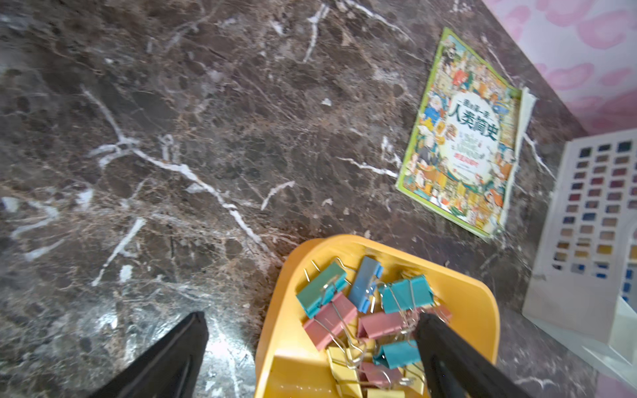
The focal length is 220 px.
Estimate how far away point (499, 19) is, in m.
0.360
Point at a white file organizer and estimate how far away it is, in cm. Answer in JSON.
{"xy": [565, 285], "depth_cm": 33.1}
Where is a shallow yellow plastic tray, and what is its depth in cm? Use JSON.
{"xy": [293, 368], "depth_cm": 21.5}
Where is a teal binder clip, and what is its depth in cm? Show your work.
Position in the image: (328, 284)
Opposite edges: (303, 307), (343, 269)
Apparent size = sqrt((343 - 303)**2 + (307 - 269)**2) = 55 px
Physical size ~ 5.1 cm
Distance = focal length * physical size / apparent size = 220 * 5.1 / 55 = 20.4 cm
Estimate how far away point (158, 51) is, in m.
0.187
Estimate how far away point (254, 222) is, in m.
0.211
